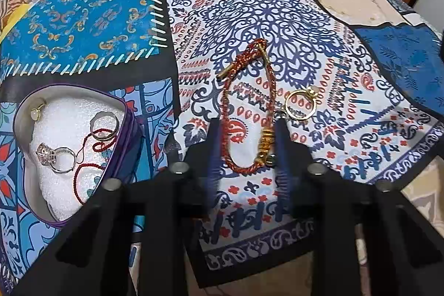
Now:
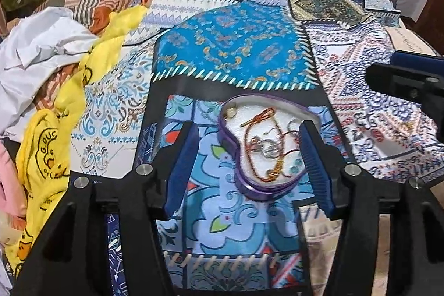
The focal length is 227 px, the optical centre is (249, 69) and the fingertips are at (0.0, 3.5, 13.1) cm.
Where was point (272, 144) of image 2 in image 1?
[71, 155]
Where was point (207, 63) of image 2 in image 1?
[33, 54]
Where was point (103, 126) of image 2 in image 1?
out of view
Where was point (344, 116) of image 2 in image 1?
[187, 95]
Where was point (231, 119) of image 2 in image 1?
[37, 124]
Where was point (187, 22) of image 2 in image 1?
[29, 11]
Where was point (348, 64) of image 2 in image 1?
[213, 7]
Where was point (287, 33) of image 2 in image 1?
out of view
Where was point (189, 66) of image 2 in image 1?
[14, 64]
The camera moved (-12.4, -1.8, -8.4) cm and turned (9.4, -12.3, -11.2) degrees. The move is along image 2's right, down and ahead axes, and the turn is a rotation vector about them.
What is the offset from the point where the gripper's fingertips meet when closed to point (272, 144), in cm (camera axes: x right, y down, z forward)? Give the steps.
Same point in image 1: (71, 155)
Lens distortion: too large to triangulate
Estimated depth ≈ 20.0 cm
Right of the camera ≈ 2.2 cm
Down from the camera ≈ 7.0 cm
From the fingertips = (right, down, depth) − fingertips = (2.2, 7.0, 20.0) − (0.0, 3.5, 13.1) = (2.2, 3.5, 6.9) cm
Between the fingers? no
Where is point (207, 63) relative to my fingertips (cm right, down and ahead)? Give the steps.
Same point in image 1: (33, 54)
Lens distortion: too large to triangulate
Estimated depth ≈ 27.8 cm
Right of the camera = (x − centre x) × depth / focal length = (207 − 249) × 27.8 / 227 = -5.1 cm
Down from the camera = (y − centre y) × depth / focal length = (63 − 69) × 27.8 / 227 = -0.7 cm
From the fingertips = (right, down, depth) − fingertips = (-5.1, -0.7, 27.8) − (0.0, 3.5, 13.1) = (-5.1, -4.2, 14.7) cm
Between the fingers? no
